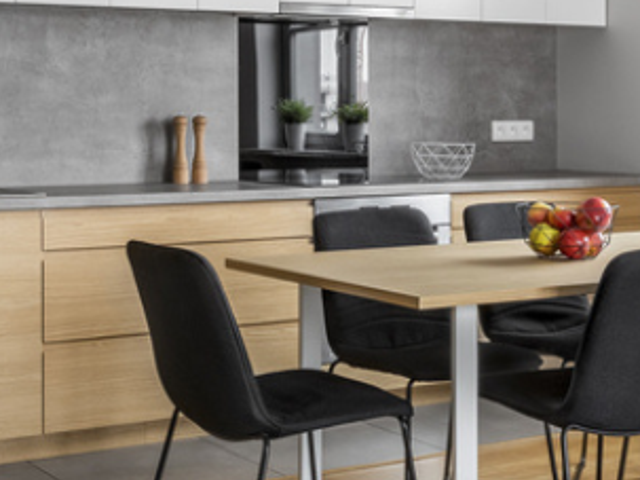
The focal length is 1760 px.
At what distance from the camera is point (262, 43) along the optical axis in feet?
18.9

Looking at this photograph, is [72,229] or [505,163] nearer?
[72,229]

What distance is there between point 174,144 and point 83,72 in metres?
0.38

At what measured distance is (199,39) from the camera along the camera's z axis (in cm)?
566

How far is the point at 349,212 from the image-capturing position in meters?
4.39

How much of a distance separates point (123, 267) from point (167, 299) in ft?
5.22

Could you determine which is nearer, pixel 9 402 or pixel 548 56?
pixel 9 402

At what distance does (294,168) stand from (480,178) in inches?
24.9

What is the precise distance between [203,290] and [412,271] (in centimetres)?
57

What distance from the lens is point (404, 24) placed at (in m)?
6.11

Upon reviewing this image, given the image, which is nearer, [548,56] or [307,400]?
[307,400]

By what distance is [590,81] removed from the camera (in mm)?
6284

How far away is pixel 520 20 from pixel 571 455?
1750mm

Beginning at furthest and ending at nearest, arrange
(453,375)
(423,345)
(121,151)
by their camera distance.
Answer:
(121,151), (423,345), (453,375)

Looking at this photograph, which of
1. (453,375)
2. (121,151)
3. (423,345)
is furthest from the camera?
(121,151)

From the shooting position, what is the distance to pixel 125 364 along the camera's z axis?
5.00 metres

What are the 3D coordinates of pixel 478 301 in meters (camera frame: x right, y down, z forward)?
(0.29, 0.11, 3.26)

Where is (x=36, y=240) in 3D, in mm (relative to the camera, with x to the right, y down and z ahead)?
(-761, 0, 4768)

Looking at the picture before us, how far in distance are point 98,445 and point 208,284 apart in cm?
198

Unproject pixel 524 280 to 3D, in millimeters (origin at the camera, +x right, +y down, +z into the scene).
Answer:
(402, 79, 3444)

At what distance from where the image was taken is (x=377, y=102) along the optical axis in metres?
6.09

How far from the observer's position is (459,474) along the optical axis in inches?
136

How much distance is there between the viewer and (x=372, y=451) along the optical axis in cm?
498
